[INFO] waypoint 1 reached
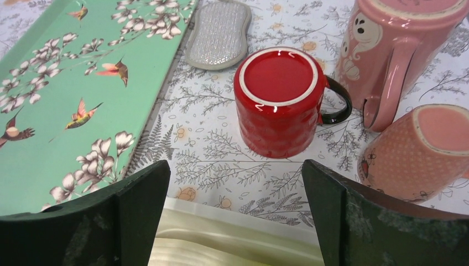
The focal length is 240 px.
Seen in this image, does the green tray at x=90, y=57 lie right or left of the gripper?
left
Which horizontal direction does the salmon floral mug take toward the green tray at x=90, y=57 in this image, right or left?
left
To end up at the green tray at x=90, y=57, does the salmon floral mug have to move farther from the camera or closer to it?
farther
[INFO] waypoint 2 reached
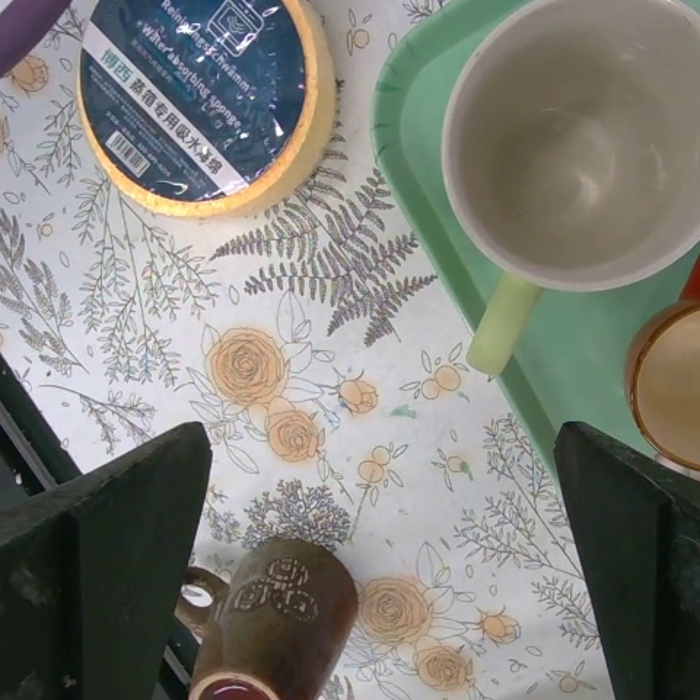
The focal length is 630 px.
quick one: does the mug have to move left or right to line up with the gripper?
left
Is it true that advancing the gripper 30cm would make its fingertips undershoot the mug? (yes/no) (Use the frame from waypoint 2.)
No
